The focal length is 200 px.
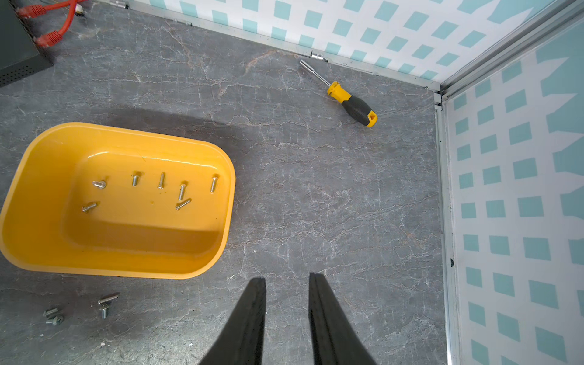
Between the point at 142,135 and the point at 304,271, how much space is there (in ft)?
1.000

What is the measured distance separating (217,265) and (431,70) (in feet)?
1.971

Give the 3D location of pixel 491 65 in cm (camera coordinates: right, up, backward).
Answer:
(41.3, 20.9, -41.2)

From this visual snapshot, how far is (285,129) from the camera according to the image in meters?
0.385

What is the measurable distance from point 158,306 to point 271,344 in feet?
0.567

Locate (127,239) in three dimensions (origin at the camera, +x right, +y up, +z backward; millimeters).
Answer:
(-235, -86, -300)

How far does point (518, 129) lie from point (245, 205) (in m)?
0.506

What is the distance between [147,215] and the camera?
0.310 m

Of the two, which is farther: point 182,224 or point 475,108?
point 475,108

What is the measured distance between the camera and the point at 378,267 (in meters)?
0.366

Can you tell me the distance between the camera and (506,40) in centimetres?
38.2

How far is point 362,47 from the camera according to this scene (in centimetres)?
45.1

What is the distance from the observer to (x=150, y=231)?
30.7cm

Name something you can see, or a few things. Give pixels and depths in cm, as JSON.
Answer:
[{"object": "yellow-and-black screwdriver", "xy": [351, 103], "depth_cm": 39.4}, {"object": "yellow-orange storage box", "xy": [104, 267], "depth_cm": 24.2}]

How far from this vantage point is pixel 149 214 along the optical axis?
0.311 meters

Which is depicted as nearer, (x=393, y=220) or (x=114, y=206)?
(x=114, y=206)

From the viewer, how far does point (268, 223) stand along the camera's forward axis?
344 mm
